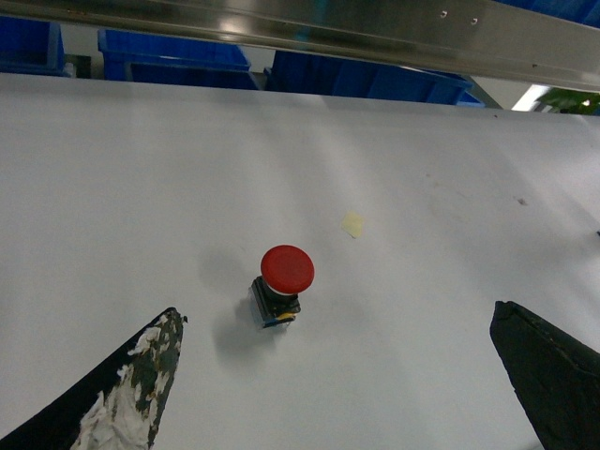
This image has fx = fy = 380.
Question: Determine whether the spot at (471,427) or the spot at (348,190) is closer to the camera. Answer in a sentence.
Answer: Between the spot at (471,427) and the spot at (348,190), the lens is nearest to the spot at (471,427).

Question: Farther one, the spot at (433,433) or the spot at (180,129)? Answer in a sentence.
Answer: Between the spot at (433,433) and the spot at (180,129), the one lying at greater depth is the spot at (180,129).

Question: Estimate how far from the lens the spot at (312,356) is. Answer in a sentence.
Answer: The z-distance from the camera to the spot at (312,356) is 12.1 inches.

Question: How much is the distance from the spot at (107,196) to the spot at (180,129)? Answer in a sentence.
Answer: The estimated distance from the spot at (180,129) to the spot at (107,196) is 4.8 inches.

